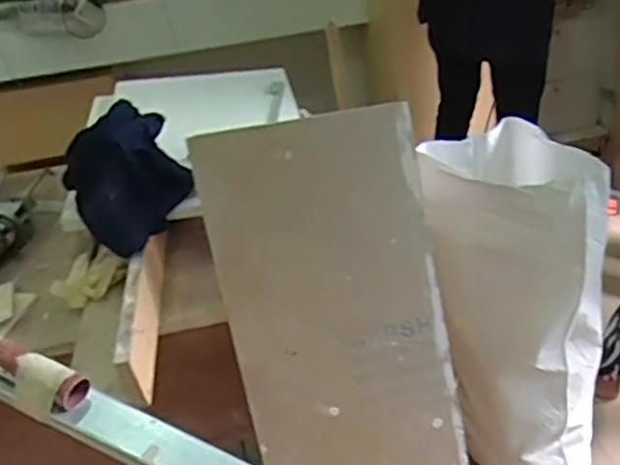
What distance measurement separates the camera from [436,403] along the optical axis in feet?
3.708

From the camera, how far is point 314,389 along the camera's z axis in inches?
43.89

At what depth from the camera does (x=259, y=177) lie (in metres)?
1.012

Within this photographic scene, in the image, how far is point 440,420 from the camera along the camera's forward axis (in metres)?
1.131

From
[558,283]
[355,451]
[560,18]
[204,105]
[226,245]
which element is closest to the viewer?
[226,245]

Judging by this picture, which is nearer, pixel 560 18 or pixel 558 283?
pixel 558 283

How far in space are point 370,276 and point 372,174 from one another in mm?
158

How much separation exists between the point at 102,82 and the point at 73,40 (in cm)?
18.0

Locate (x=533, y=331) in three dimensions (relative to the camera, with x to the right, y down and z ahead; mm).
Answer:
(456, 203, 1352)

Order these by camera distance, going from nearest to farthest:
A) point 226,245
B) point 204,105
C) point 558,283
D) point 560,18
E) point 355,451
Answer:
point 226,245
point 355,451
point 558,283
point 204,105
point 560,18

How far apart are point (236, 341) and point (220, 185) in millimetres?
243

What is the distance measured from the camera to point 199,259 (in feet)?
3.929

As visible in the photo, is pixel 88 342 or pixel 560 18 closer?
pixel 88 342

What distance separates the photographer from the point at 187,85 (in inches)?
59.16

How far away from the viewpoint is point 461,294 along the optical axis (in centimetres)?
135.2

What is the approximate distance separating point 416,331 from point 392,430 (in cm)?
18.4

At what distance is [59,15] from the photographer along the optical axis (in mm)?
2536

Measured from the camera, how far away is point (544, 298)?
4.318 feet

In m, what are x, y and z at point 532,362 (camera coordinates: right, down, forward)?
(0.464, 0.273, 1.380)

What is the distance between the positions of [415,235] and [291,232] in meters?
0.201

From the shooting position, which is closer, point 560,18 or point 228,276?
point 228,276

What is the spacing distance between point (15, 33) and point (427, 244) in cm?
198.6

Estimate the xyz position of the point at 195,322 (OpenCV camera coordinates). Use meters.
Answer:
(-0.169, 0.139, 1.090)
